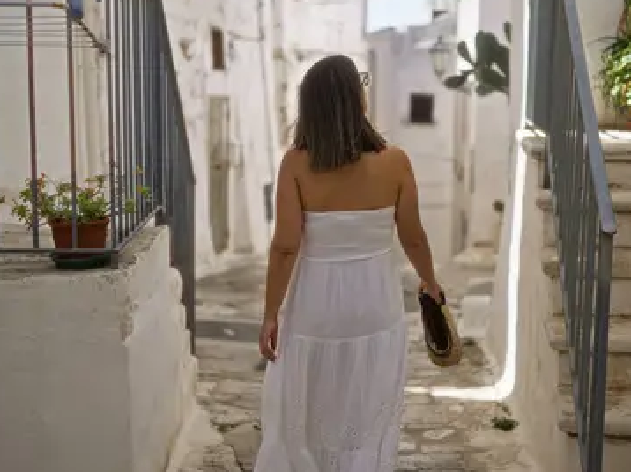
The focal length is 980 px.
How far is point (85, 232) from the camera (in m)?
2.895
